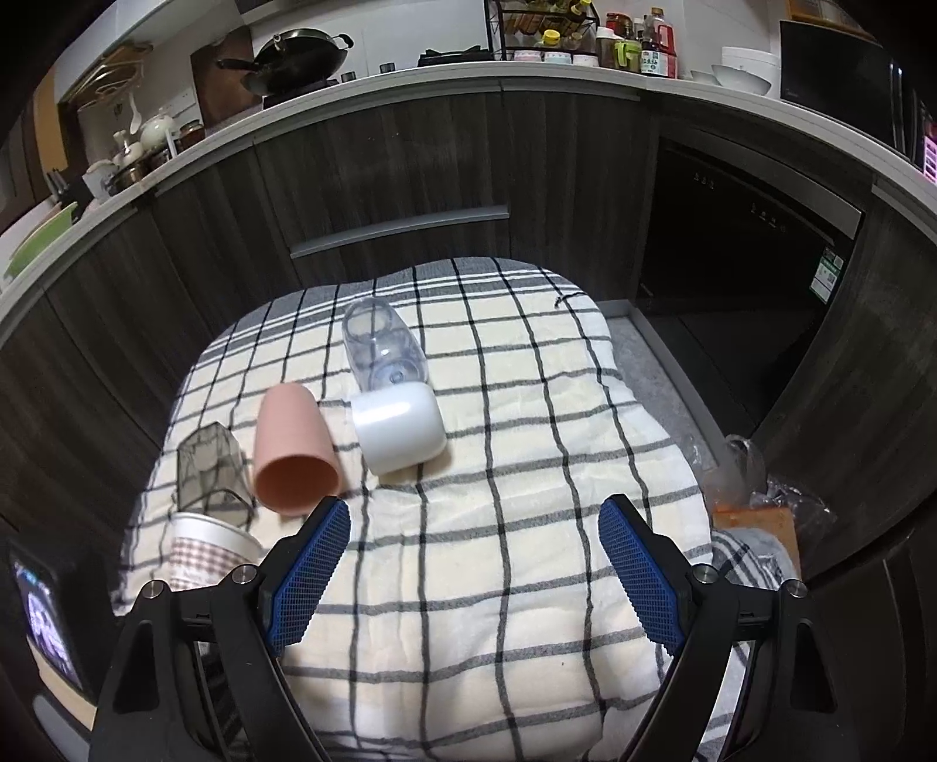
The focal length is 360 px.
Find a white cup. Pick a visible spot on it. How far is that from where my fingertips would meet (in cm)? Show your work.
Where the fingertips would meet: at (476, 501), depth: about 12.9 cm
White cup: at (398, 421), depth: about 26.2 cm
Forward = object depth - fingertip depth = 26.2 - 12.9 = 13.3 cm
Right of the fingertips: about -5.6 cm
Down from the fingertips: about -2.2 cm
Straight-line distance = sqrt(forward^2 + right^2 + down^2) = sqrt(13.3^2 + (-5.6)^2 + (-2.2)^2) = 14.6 cm
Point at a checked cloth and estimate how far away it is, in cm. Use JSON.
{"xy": [476, 625], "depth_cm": 21.1}
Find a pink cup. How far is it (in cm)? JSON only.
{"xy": [297, 469], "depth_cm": 28.2}
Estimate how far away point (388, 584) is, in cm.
23.4
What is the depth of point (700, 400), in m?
0.796
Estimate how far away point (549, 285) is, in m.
0.469
